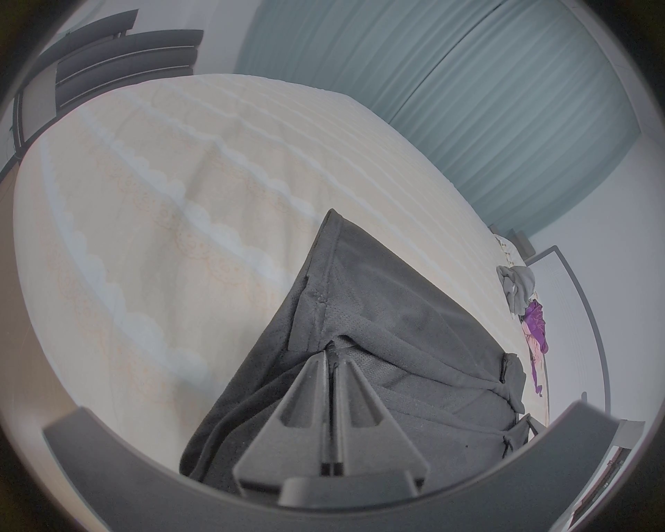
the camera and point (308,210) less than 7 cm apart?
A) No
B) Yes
A
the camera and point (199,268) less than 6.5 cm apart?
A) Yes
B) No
B
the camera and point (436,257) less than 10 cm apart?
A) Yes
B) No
B
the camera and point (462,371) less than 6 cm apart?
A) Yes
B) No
B
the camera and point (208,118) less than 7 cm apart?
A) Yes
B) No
B
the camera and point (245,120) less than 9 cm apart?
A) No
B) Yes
A
